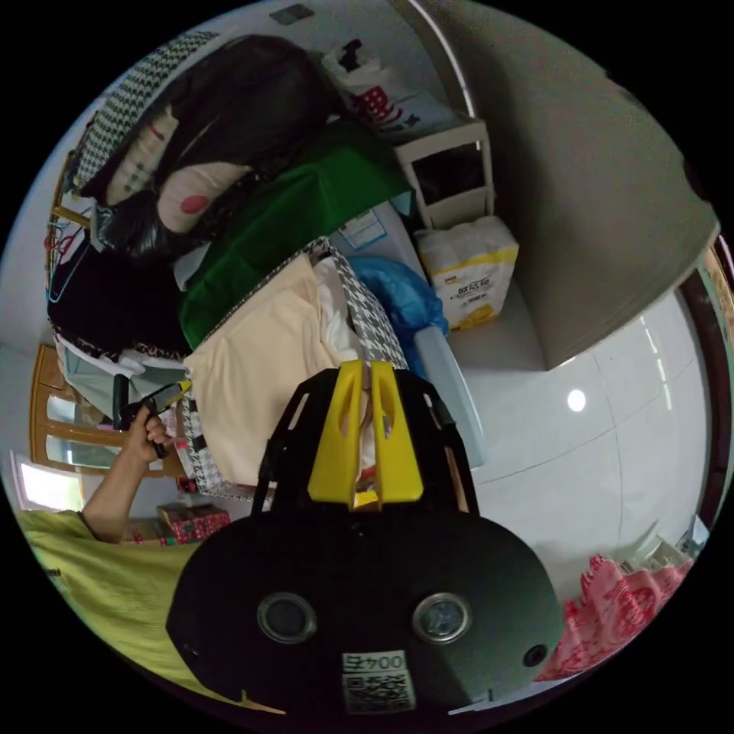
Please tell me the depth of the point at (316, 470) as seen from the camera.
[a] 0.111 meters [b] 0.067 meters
b
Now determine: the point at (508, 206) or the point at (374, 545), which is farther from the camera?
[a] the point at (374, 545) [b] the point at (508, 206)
b
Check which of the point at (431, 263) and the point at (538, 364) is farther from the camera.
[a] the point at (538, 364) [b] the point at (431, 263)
a
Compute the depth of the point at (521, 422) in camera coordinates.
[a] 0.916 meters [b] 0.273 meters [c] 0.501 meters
a
